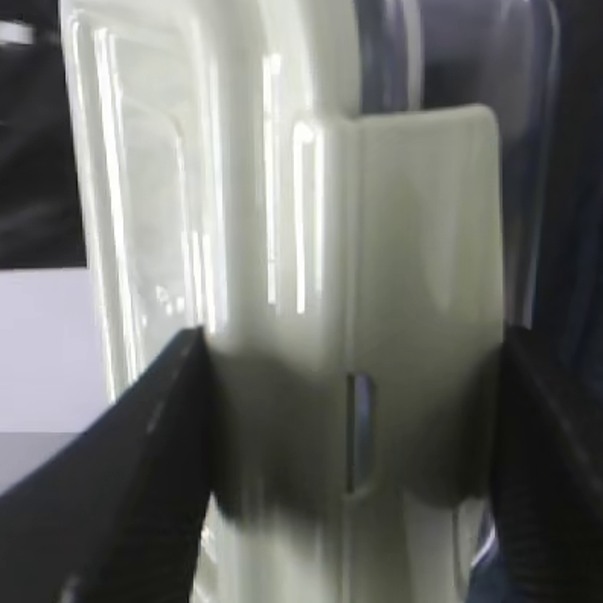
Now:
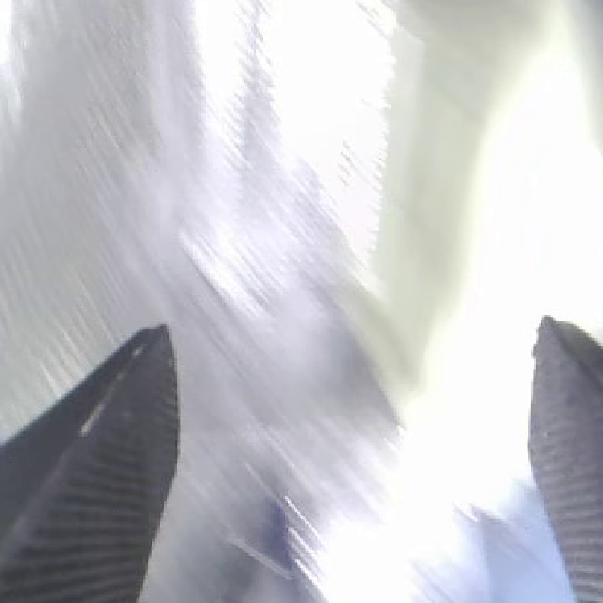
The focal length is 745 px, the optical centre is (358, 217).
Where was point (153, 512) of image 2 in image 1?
on the gripper
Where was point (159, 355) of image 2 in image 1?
on the gripper
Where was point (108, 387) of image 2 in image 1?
on the gripper
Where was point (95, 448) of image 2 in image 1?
on the gripper
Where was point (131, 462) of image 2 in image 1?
on the gripper
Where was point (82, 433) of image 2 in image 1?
on the gripper
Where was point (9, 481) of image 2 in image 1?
on the gripper
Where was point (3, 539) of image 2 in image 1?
on the gripper
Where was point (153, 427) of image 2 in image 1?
on the gripper
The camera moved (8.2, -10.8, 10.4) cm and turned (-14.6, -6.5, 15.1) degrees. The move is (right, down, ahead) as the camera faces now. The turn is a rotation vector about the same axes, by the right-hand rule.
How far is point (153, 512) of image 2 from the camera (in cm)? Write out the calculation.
In image 1: it moves with the camera, so can't triangulate
Depth by eye ≈ 10.7 cm
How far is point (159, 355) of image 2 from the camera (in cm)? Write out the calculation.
In image 1: it moves with the camera, so can't triangulate
Depth by eye ≈ 10.8 cm
